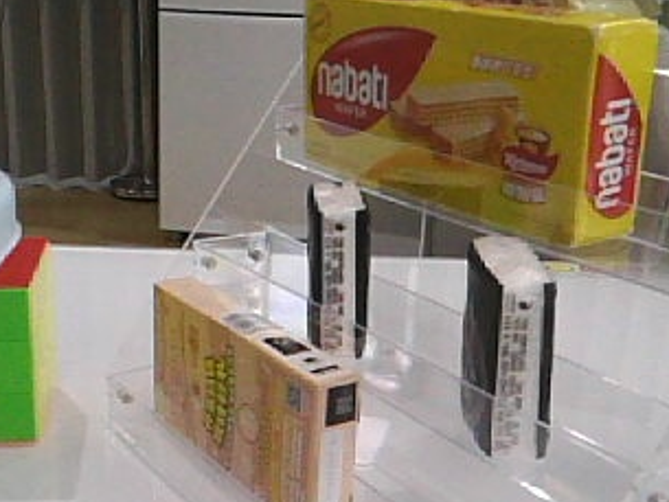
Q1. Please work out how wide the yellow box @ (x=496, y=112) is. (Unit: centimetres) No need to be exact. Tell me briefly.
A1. 9 centimeters

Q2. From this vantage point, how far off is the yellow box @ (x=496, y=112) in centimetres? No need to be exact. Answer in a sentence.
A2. It's about 47 centimeters away.

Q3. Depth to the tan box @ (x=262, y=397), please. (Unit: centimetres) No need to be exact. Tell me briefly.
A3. Looks like 50 centimeters.

